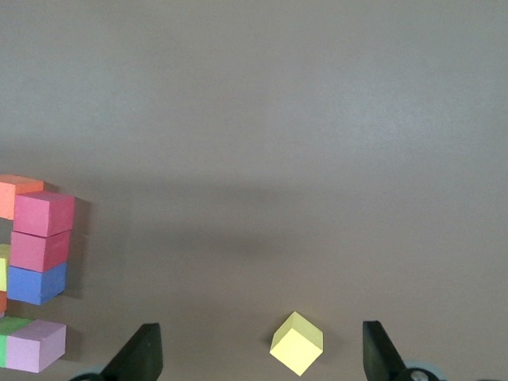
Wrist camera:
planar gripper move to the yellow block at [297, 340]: Right by 34 millimeters, down by 203 millimeters.
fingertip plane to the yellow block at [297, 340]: 358 millimeters.
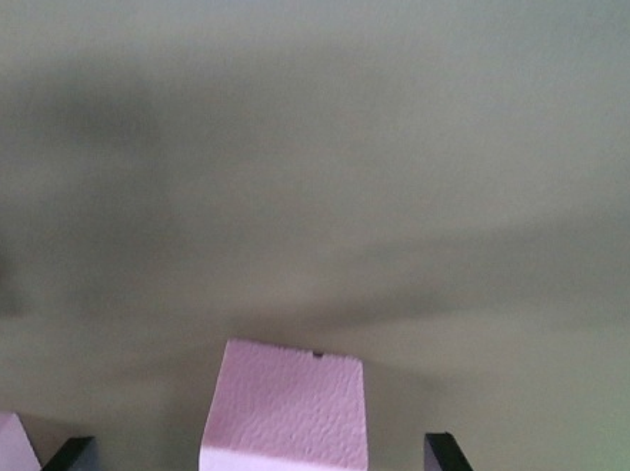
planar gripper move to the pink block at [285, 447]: Right by 6 millimeters, down by 17 millimeters.
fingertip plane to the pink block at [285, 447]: 31 millimeters.
